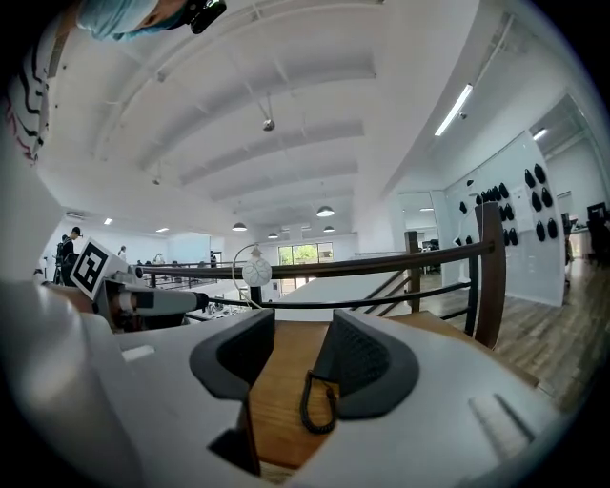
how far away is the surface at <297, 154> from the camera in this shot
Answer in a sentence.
It's 3.67 m away.
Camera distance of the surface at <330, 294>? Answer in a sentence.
I'd say 2.21 m.
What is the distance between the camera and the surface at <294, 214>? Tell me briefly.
Estimated at 6.77 m.
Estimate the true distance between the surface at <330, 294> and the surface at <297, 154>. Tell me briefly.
Somewhere around 3.64 m.
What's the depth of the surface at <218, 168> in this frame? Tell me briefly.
3.77 m from the camera.
